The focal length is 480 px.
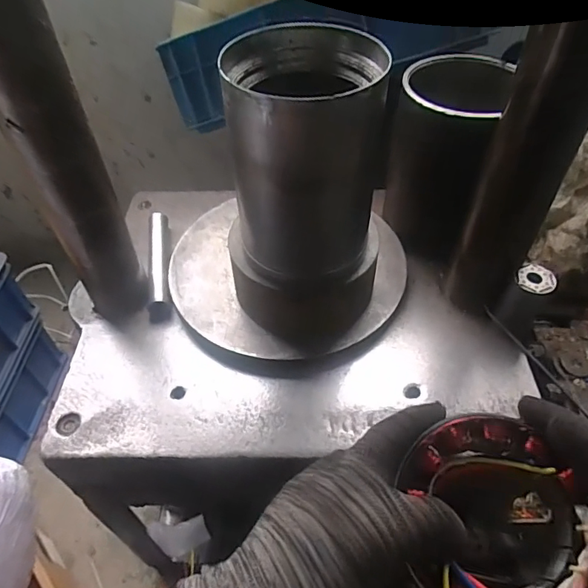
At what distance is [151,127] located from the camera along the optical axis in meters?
1.01

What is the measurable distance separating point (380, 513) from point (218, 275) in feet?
1.12

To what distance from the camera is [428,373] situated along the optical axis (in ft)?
1.54

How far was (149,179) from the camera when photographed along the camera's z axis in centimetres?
110.0

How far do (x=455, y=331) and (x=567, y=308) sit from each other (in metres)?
0.23

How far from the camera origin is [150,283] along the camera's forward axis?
1.730 feet

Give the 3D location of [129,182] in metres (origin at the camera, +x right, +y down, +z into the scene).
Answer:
(-0.386, -0.261, 1.119)

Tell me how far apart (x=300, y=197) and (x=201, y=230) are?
247 millimetres

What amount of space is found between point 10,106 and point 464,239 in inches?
16.08

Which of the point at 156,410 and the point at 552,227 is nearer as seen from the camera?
the point at 156,410

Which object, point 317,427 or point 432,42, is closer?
point 317,427

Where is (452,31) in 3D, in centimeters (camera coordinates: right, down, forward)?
(19.1, -31.8, 57.5)

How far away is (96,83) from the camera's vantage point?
3.065ft

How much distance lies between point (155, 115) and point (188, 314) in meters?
0.65

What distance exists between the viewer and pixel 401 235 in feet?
1.88

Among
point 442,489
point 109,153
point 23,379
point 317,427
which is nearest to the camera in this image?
point 317,427

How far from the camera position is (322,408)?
44.5 centimetres

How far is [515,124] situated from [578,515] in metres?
0.28

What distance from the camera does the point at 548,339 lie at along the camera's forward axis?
60.3 cm

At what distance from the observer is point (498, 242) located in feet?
1.48

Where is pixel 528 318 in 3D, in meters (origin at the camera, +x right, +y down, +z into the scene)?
(0.227, 0.024, 0.462)

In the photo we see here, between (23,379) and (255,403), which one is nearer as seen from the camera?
(255,403)

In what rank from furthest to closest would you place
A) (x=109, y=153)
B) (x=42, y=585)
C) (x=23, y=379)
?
(x=109, y=153), (x=23, y=379), (x=42, y=585)
